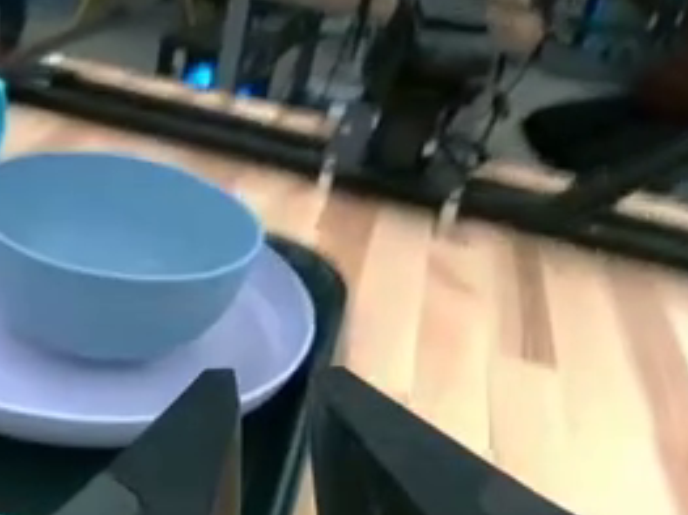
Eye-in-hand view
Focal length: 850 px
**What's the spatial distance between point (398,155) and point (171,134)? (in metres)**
0.202 metres.

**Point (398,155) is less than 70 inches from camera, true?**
Yes.

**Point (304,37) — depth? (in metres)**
2.685 metres.

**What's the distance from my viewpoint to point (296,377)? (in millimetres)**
455 millimetres.

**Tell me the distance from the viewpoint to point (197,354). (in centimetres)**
44.4 centimetres.

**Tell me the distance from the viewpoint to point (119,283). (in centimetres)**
35.1 centimetres.

